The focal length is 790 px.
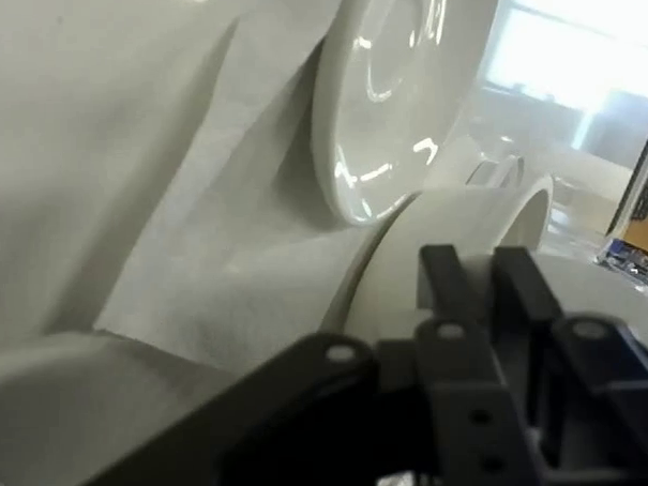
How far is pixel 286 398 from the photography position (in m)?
0.110

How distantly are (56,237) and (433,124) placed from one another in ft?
0.553

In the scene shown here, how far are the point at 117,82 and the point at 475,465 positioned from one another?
10.6cm

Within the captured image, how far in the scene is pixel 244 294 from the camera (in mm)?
243

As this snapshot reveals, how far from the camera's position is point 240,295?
0.793 ft

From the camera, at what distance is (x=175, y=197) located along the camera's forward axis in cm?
18.7

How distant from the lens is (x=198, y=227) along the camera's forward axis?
0.205 metres

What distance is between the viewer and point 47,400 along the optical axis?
182mm

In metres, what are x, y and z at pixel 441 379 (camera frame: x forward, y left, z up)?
(0.114, -0.017, -0.020)

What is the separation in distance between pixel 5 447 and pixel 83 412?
0.023 m

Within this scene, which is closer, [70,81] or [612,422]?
[612,422]

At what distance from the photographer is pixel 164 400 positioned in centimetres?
23.0

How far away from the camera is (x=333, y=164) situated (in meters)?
0.227

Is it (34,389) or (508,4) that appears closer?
(34,389)

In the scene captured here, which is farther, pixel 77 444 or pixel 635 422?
pixel 77 444

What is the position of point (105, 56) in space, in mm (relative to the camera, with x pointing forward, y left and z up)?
(152, 42, 36)

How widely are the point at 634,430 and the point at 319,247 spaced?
18.8 cm
